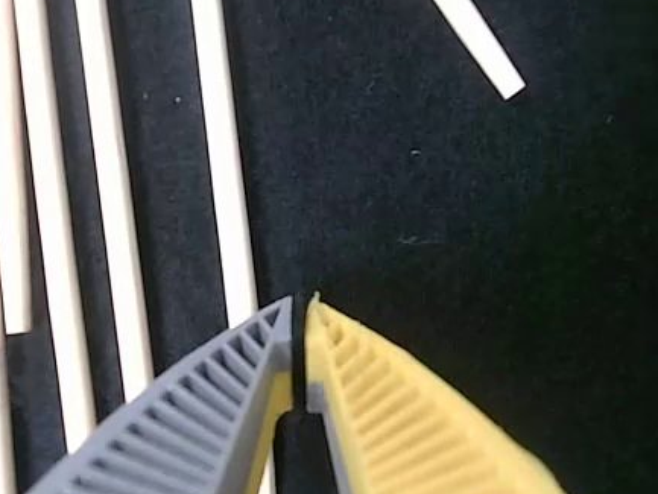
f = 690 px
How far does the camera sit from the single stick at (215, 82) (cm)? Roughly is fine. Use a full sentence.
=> Measured from the camera, the single stick at (215, 82) is 14cm away.
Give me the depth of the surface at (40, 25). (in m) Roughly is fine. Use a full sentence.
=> From the lens, the surface at (40, 25) is about 0.15m away.
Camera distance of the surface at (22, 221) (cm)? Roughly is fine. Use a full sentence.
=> The camera sees the surface at (22, 221) at a depth of 15cm.
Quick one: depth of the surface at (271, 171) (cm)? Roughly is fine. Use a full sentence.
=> The surface at (271, 171) appears at a camera distance of 14cm.
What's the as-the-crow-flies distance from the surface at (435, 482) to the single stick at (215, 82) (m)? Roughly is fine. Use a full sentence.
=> A straight line from the surface at (435, 482) to the single stick at (215, 82) would be 0.09m long.
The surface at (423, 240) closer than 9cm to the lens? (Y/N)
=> N
